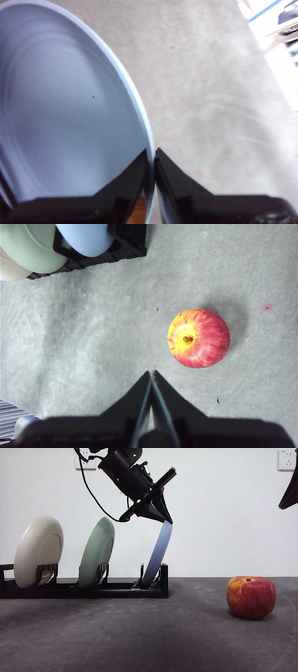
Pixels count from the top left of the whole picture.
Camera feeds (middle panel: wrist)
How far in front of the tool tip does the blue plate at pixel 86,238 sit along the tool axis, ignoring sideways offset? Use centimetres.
approx. 20.2 centimetres
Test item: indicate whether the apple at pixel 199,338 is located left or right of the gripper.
right
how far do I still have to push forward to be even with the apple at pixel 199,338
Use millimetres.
approx. 102 millimetres
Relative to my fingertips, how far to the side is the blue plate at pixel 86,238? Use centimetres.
left 9.0 centimetres
